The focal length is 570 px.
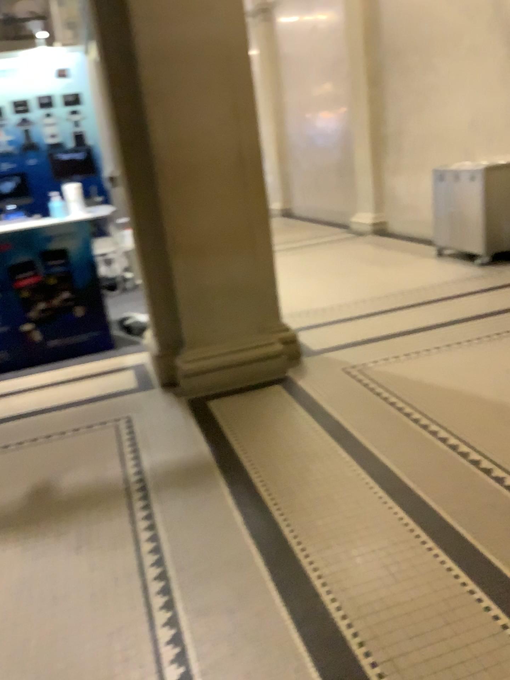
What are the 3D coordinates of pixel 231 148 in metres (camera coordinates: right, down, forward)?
(-0.14, -1.15, 3.59)

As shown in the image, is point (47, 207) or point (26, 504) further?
point (47, 207)

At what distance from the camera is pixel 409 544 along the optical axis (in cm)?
211

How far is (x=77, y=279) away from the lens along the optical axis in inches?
184

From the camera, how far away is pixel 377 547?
6.97 ft

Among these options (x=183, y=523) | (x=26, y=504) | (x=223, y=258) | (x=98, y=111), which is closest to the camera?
(x=183, y=523)

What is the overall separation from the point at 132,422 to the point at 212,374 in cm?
61

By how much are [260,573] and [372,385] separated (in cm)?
169

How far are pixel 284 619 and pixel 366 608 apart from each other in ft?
0.88

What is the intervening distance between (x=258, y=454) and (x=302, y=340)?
5.39 ft

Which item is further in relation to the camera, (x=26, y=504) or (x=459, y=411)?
(x=459, y=411)

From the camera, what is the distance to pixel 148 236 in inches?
138

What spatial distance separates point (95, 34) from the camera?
329 cm

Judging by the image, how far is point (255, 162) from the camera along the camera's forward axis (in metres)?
3.66

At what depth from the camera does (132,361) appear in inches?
175

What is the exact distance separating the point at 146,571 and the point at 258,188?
7.92ft

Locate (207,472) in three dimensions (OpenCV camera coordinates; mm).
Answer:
(-225, 677, 2775)

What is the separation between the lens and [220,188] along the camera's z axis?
3.55 m

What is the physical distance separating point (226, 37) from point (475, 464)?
8.91 ft

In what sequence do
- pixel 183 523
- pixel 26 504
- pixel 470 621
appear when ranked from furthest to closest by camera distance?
1. pixel 26 504
2. pixel 183 523
3. pixel 470 621

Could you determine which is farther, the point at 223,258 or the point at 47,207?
the point at 47,207

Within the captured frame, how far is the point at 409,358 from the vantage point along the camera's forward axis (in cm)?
387

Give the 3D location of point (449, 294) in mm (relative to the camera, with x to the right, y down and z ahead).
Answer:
(1608, -311, 4734)
